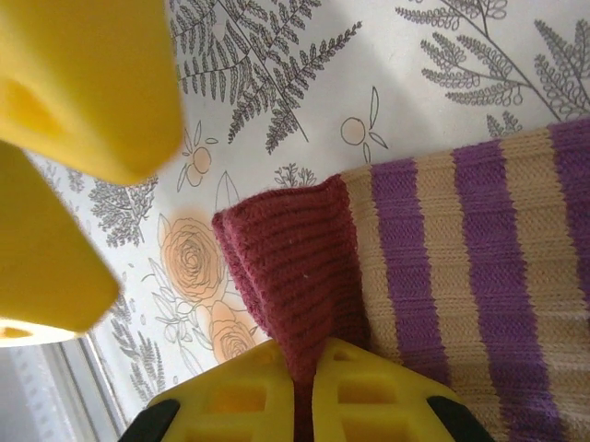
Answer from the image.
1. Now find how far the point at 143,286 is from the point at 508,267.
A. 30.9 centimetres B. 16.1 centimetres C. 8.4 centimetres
B. 16.1 centimetres
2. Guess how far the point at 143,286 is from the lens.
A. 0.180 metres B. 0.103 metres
A. 0.180 metres
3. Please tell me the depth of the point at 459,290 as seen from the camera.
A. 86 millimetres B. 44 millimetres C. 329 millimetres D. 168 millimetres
A. 86 millimetres
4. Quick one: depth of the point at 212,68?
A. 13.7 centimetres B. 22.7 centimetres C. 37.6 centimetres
A. 13.7 centimetres
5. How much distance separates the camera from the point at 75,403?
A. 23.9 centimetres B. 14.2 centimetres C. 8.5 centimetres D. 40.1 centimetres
A. 23.9 centimetres
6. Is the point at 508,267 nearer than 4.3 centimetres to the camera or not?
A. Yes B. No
B. No
